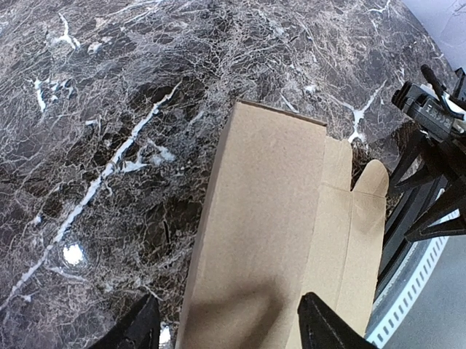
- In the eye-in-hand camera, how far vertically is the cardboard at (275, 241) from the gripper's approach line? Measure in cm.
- 1.6 centimetres up.
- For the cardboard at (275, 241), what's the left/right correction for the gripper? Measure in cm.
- 1.9 centimetres to the right.
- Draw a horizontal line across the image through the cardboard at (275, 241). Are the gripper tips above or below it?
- Below.
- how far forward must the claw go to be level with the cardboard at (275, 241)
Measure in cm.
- 2.4 centimetres.
